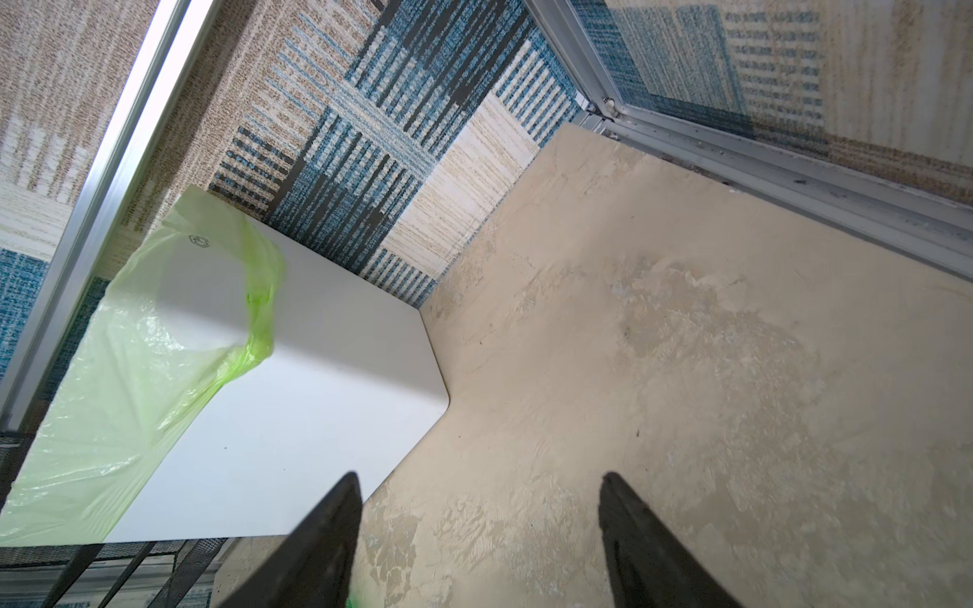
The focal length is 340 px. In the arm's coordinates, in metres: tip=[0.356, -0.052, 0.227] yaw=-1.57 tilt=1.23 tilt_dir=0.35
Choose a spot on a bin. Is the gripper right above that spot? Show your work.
Bin: pixel (294, 411)
Where the gripper would land: (706, 529)
Offset right in the image ≈ -0.280 m
Offset up in the image ≈ 0.096 m
Image right, in the arm's axes = (cos(yaw), sin(yaw)) = (cos(-1.57), sin(-1.57)) = (0.001, -1.000)
Image up, in the arm's axes = (-sin(yaw), cos(yaw)) = (1.000, 0.001)
Move = offset right * image right + offset up * image up = -0.280 * (0.001, -1.000) + 0.096 * (1.000, 0.001) = (0.096, 0.280) m
Target = tip + move = (0.356, -0.052) + (0.096, 0.280) = (0.452, 0.228) m
Length of the move = sqrt(0.096^2 + 0.280^2) = 0.296 m
Lined up (within 0.02 m)? 0.296 >= 0.02, so no
